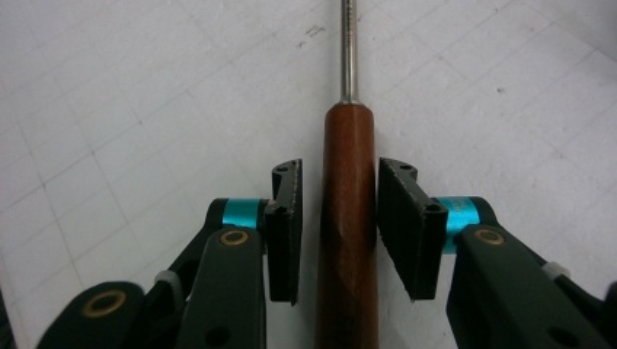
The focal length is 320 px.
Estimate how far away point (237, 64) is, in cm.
14.5
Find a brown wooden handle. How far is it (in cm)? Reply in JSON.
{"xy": [348, 278], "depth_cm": 8.0}
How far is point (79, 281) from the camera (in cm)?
11.5
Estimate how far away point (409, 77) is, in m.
0.132
